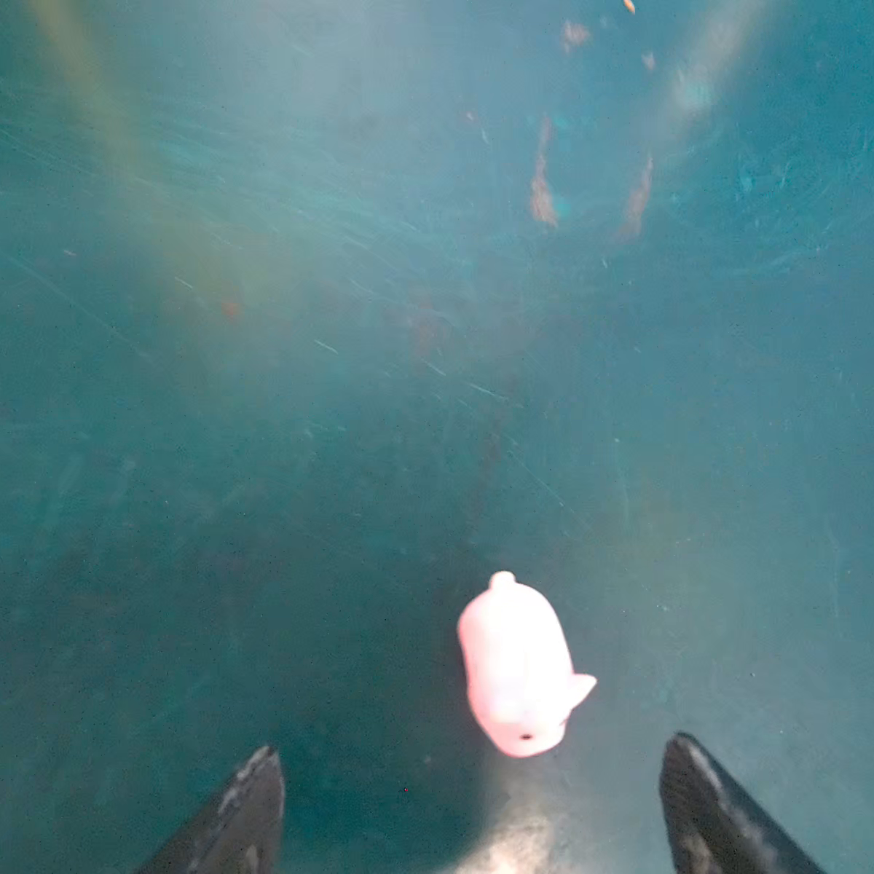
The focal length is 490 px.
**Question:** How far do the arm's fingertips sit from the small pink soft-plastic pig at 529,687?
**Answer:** 0.045m

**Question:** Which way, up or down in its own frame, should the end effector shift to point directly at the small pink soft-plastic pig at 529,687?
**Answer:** down

